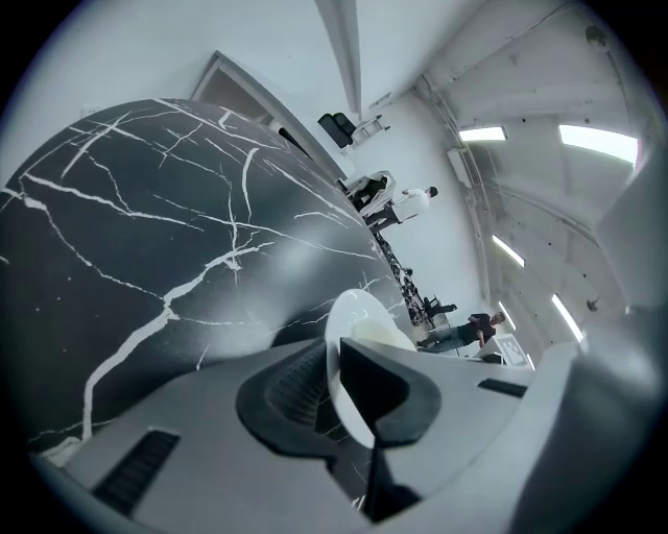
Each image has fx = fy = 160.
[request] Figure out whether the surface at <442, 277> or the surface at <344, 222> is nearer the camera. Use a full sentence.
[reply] Of the surface at <344, 222> and the surface at <442, 277>, the lower depth value goes to the surface at <344, 222>.
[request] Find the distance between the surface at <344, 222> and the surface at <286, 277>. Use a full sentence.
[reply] The segment joining the surface at <344, 222> and the surface at <286, 277> has a length of 28 centimeters.
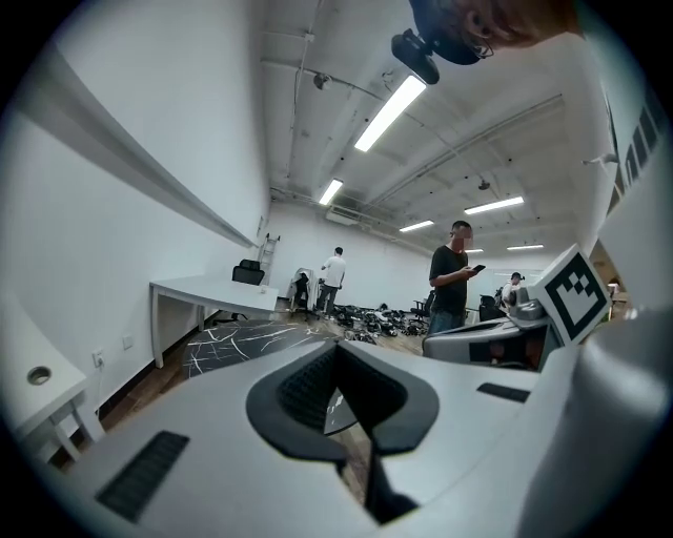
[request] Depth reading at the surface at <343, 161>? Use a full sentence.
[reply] The distance between the lens and the surface at <343, 161> is 287 centimeters.
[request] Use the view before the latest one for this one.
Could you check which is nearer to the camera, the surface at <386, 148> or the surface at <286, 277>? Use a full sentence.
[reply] When the surface at <386, 148> and the surface at <286, 277> are compared by distance to the camera, the closer is the surface at <286, 277>.
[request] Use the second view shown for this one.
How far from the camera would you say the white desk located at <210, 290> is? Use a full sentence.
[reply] The distance from the camera to the white desk located at <210, 290> is 110 centimeters.
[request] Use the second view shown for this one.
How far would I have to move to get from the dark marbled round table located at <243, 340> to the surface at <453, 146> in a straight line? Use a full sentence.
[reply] The direct distance between the dark marbled round table located at <243, 340> and the surface at <453, 146> works out to 341 centimeters.
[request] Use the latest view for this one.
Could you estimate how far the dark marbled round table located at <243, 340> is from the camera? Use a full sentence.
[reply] The camera's distance to the dark marbled round table located at <243, 340> comes out to 60 centimeters.
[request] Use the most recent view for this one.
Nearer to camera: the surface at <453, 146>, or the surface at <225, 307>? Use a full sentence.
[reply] From the camera's viewpoint, the closer of the surface at <453, 146> and the surface at <225, 307> is the surface at <225, 307>.
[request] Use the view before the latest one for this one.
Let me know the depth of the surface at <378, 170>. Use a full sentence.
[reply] The surface at <378, 170> sits 353 centimeters from the camera.
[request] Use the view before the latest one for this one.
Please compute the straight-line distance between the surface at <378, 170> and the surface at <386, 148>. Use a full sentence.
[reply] Measured point to point, the surface at <378, 170> and the surface at <386, 148> are 58 centimeters apart.
